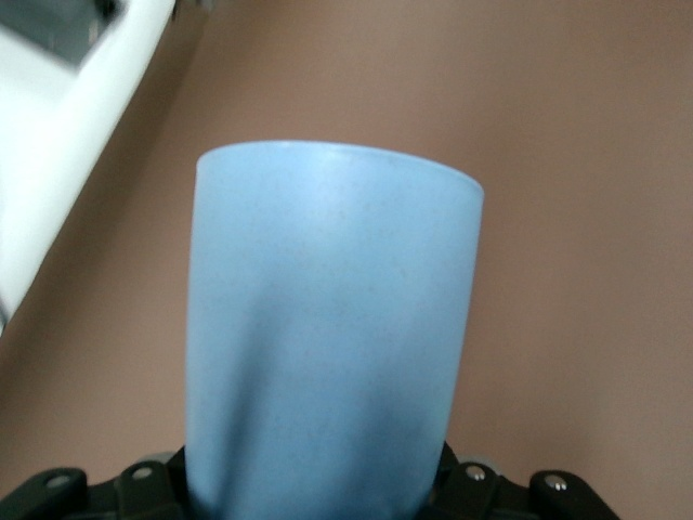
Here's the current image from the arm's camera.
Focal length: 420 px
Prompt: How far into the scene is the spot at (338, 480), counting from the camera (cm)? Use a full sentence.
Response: The distance from the camera to the spot at (338, 480) is 8.1 cm.

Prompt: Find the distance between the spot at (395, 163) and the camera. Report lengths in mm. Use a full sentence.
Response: The spot at (395, 163) has a depth from the camera of 79 mm.

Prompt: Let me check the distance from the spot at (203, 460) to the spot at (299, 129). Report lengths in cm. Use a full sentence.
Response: The distance from the spot at (203, 460) to the spot at (299, 129) is 52.1 cm.

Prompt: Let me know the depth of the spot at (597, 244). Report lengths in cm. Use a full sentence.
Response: The spot at (597, 244) is at a depth of 56.5 cm.

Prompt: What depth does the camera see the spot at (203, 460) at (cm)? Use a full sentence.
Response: The range from the camera to the spot at (203, 460) is 9.1 cm.

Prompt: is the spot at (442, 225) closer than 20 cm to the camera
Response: yes

